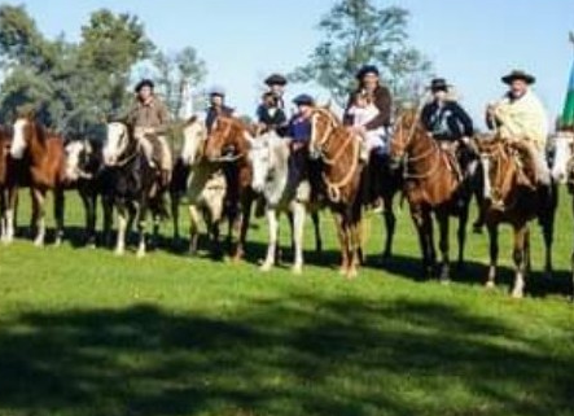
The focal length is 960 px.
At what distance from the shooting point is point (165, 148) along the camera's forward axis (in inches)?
776

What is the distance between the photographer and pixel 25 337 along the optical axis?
428 inches

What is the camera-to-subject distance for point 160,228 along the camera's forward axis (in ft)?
83.6

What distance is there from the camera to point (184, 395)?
8.46 m

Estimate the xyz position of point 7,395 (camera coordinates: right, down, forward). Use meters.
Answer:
(-2.43, 1.63, 8.48)

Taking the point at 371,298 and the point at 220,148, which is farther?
the point at 220,148

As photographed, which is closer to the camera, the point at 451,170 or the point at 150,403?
the point at 150,403

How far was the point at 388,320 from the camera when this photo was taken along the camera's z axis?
12120 millimetres

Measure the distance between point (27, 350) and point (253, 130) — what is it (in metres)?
8.84

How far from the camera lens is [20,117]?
20530 millimetres

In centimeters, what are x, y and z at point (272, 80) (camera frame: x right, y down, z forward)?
(-28, -247, 1862)

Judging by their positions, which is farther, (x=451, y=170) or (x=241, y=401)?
(x=451, y=170)

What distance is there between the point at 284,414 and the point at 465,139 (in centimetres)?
942

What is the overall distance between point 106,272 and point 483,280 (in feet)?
20.9

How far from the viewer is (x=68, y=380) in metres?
9.00

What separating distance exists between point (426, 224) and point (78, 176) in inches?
305

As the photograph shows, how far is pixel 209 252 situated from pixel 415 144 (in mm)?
5582

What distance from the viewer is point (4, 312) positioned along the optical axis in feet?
40.5

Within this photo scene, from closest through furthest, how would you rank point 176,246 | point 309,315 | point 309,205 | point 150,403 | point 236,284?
point 150,403, point 309,315, point 236,284, point 309,205, point 176,246

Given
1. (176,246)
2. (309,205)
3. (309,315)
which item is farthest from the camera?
(176,246)

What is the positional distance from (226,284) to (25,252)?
18.9 ft

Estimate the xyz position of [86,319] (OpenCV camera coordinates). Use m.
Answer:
(-2.47, 1.36, 11.93)

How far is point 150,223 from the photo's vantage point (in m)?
26.9
